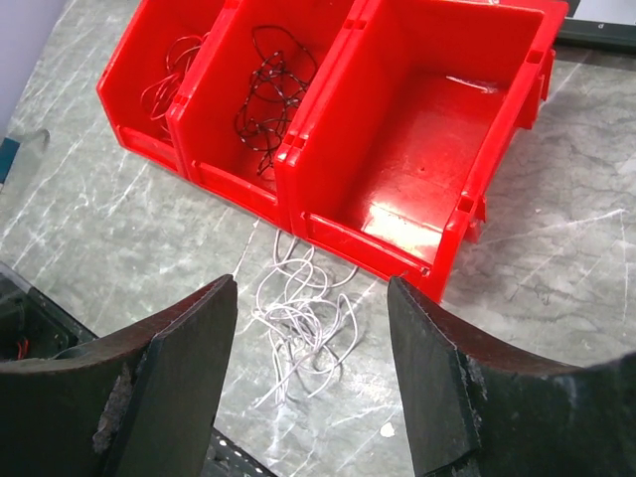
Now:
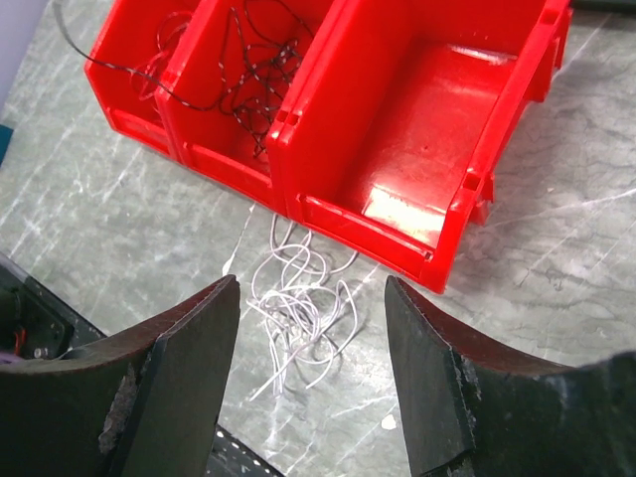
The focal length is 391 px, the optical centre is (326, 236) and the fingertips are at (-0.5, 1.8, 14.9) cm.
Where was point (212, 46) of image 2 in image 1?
[221, 70]
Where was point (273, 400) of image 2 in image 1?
[275, 409]
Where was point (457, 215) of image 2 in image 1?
[452, 234]
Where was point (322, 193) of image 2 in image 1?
[325, 211]
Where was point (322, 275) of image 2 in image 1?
[324, 289]
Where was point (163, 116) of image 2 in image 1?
[173, 136]
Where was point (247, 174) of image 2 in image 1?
[254, 192]
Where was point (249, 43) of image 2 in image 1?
[255, 68]
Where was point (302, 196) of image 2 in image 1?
[306, 213]
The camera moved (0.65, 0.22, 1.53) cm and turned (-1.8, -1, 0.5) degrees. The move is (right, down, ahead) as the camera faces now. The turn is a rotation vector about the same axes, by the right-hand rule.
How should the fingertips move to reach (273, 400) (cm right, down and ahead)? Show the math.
In image 1: (275, 409)
Lens distortion: small
Corrected for the turn = (275, 409) rotated by (1.8, 1, -0.5) degrees = (284, 395)
Shift in x = 284 - 273 = 11 px
Pixels from centre = 284 - 326 = -42 px
Depth = (focal length * move right - pixels from centre * move ahead) / shift = (391 * 0.65 - (-42) * 1.53) / 11 = (254.15 - (-64.26)) / 11 = 318.41 / 11 = 28.9 cm
Right of the camera = (x - centre x) * depth / focal length = (273 - 326) * 28.9 / 391 = -3.9 cm
Down from the camera = (y - centre y) * depth / focal length = (400 - 236) * 28.9 / 391 = 12.1 cm
Offset = (right, down, depth) - fingertips = (-3.9, 12.1, 28.9) - (-0.5, 1.8, 14.9) = (-3.4, 10.3, 14.0) cm
Would closing now pinch that exact spot? no
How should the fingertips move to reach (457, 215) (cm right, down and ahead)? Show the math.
In image 1: (452, 234)
Lens distortion: small
Corrected for the turn = (452, 234) rotated by (1.8, 1, -0.5) degrees = (460, 221)
Shift in y = 221 - 215 = 6 px, too small to triangulate
Depth by eye: about 18.8 cm
Right of the camera = (x - centre x) * depth / focal length = (457 - 326) * 18.8 / 391 = 6.3 cm
Down from the camera = (y - centre y) * depth / focal length = (215 - 236) * 18.8 / 391 = -1.0 cm
Offset = (right, down, depth) - fingertips = (6.3, -1.0, 18.8) - (-0.5, 1.8, 14.9) = (6.8, -2.8, 3.9) cm
Would closing now pinch that exact spot? no
